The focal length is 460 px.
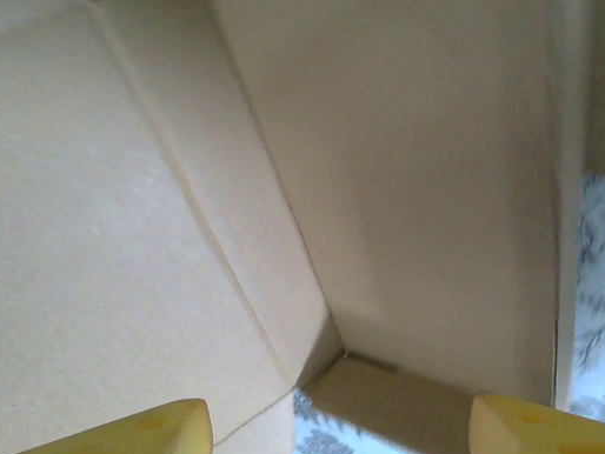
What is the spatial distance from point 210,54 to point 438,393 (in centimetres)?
24.1

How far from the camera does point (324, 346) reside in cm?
33.6

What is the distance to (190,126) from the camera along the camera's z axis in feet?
0.76

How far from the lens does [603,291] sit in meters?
0.23

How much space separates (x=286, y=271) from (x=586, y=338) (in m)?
0.18

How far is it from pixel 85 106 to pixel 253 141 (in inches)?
3.29

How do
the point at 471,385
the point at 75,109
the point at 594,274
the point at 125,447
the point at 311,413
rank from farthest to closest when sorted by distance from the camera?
1. the point at 311,413
2. the point at 471,385
3. the point at 594,274
4. the point at 75,109
5. the point at 125,447

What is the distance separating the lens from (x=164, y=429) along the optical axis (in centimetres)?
7.7

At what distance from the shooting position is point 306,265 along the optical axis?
12.00 inches

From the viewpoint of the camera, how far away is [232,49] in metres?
0.23

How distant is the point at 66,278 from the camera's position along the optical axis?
217mm

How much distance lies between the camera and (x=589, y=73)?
0.669ft

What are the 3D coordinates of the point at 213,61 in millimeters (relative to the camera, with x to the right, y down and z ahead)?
(-43, -81, 231)

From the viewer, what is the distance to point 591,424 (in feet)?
0.23

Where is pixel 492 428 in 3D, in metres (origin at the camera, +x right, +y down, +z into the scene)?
(0.033, 0.036, 0.077)

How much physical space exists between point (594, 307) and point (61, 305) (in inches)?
10.51

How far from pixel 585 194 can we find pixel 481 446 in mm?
185

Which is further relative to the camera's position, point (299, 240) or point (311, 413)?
point (311, 413)

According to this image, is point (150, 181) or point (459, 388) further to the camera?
point (459, 388)

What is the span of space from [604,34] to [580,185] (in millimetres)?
69

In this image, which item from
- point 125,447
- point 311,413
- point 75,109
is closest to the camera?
point 125,447

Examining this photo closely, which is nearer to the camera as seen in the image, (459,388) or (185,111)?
(185,111)

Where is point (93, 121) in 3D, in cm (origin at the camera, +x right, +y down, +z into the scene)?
(-9.1, -4.6, 20.8)
